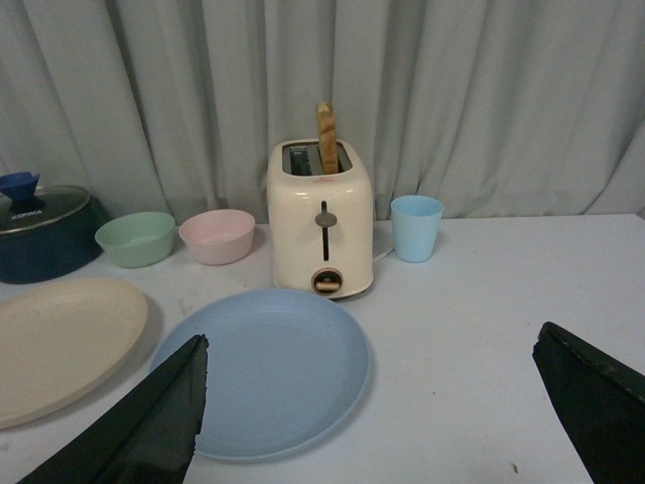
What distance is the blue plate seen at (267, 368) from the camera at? The camera is 430mm from the blue plate seen at (267, 368).
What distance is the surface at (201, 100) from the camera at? The camera is 593mm from the surface at (201, 100).
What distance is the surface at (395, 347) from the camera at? The camera is 461mm from the surface at (395, 347).
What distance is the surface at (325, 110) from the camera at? The camera is 508mm from the surface at (325, 110).
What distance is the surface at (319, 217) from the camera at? The camera is 455mm from the surface at (319, 217).
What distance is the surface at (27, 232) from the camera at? The camera is 547mm from the surface at (27, 232).
